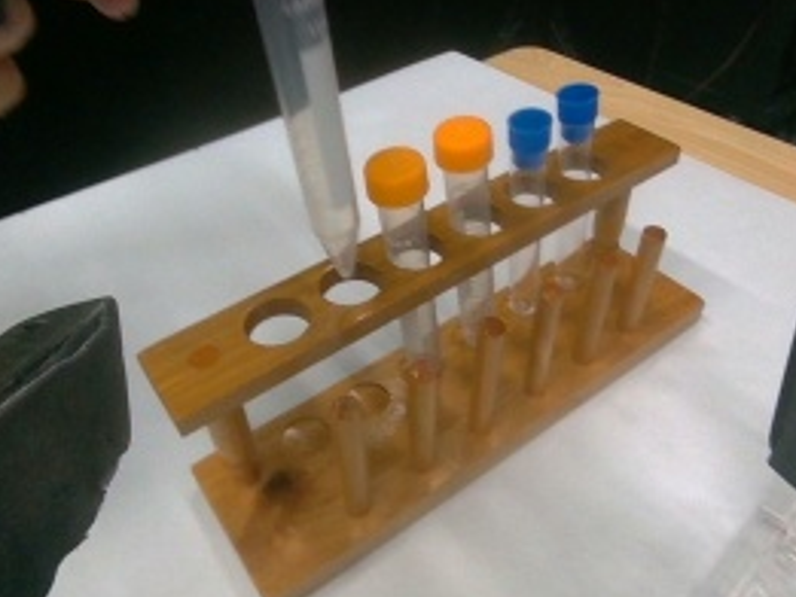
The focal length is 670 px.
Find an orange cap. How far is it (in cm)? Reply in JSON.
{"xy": [398, 166], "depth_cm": 21.7}
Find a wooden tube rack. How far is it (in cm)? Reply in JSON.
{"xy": [279, 467], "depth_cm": 26.4}
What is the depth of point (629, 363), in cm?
30.0
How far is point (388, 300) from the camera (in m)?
0.23
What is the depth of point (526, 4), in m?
1.52
